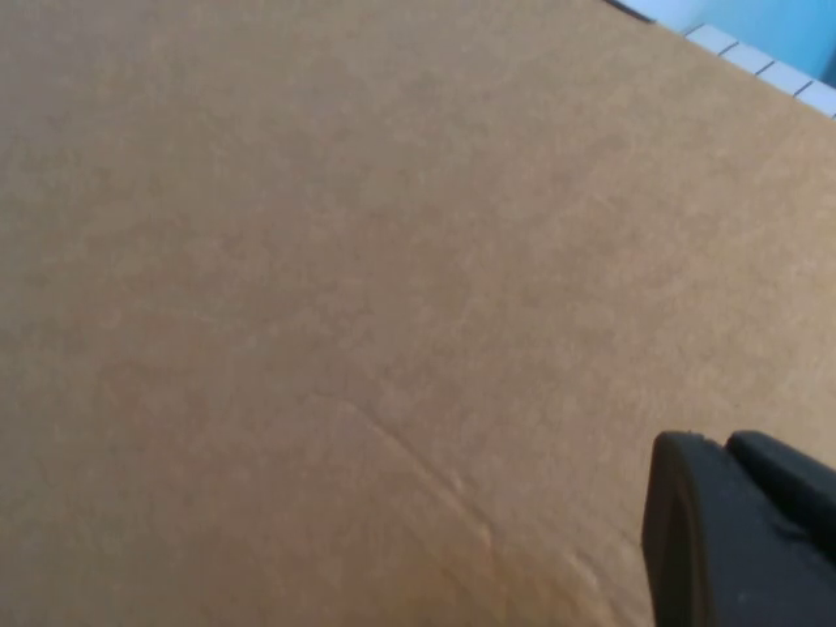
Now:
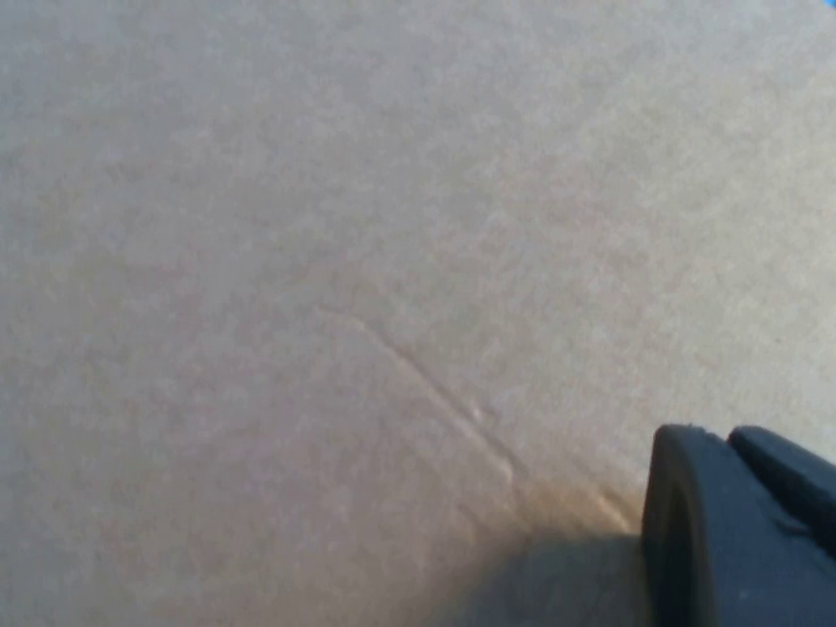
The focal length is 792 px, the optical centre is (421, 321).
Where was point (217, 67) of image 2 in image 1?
[225, 183]
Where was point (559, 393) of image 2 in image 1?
[534, 463]
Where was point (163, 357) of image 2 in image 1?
[177, 445]
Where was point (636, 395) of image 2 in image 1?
[605, 461]
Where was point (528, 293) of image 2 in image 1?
[504, 371]
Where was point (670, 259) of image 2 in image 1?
[635, 334]
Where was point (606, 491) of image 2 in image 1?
[578, 552]
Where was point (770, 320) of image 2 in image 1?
[729, 386]
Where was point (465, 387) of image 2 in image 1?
[447, 460]
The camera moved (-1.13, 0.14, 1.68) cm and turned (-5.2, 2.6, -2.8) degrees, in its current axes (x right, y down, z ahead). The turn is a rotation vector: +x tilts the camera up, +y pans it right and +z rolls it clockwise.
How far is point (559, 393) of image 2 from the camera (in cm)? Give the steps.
Match in image 1: (534, 463)
Lens distortion: small
With the camera's turn undone = (534, 463) rotated by (5.2, -2.6, 2.8) degrees = (491, 394)
Disparity in x = 491 − 559 = -68 px
Pixels from centre = 491 − 421 = 70 px
Depth = (focal length × move right − pixels from centre × move ahead) / disparity = (792 × (-1.13) − 70 × 1.68) / (-68) = (-894.96 − 117.6) / (-68) = -1012.56 / (-68) = 14.9 cm
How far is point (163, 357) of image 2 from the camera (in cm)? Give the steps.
Match in image 1: (177, 445)
Lens distortion: small
With the camera's turn undone = (177, 445) rotated by (5.2, -2.6, 2.8) degrees = (135, 361)
Disparity in x = 135 − 163 = -28 px
Pixels from centre = 135 − 421 = -286 px
Depth = (focal length × move right − pixels from centre × move ahead) / disparity = (792 × (-1.13) − (-286) × 1.68) / (-28) = (-894.96 − (-480.48)) / (-28) = -414.48 / (-28) = 14.8 cm
